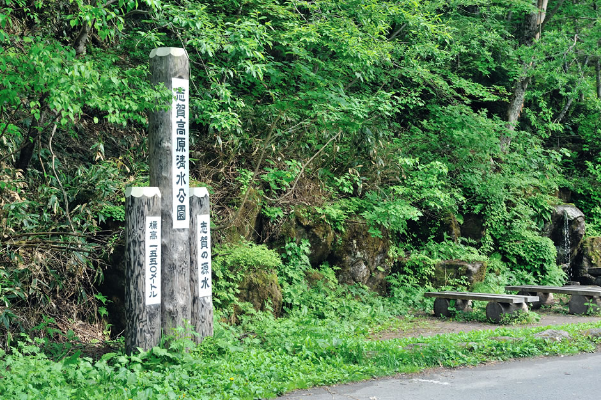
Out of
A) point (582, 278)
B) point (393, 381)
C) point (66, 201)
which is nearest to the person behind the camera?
point (393, 381)

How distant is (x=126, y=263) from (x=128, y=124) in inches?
188

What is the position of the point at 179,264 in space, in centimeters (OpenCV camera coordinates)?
(-153, 81, 647)

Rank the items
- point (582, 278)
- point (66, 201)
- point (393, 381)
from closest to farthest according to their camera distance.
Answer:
1. point (393, 381)
2. point (66, 201)
3. point (582, 278)

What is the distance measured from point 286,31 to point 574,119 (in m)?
14.5

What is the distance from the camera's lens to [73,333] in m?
6.82

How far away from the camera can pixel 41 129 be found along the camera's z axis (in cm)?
674

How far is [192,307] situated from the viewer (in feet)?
21.7

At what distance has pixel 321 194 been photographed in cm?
1150

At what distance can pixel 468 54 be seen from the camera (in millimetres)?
16156

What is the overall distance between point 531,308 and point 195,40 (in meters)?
9.33

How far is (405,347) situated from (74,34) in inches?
325

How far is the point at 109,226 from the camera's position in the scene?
837cm

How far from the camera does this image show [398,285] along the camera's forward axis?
39.1ft

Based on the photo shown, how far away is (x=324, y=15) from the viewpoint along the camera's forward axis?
9711mm

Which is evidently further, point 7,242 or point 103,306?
point 103,306

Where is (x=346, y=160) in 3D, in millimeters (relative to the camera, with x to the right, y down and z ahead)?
(1108, -932, 12156)

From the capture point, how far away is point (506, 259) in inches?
587

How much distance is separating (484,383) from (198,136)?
7.19m

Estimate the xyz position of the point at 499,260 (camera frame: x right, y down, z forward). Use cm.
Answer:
(566, 173, 1445)

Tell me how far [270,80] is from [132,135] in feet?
10.2

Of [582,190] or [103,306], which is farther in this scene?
[582,190]
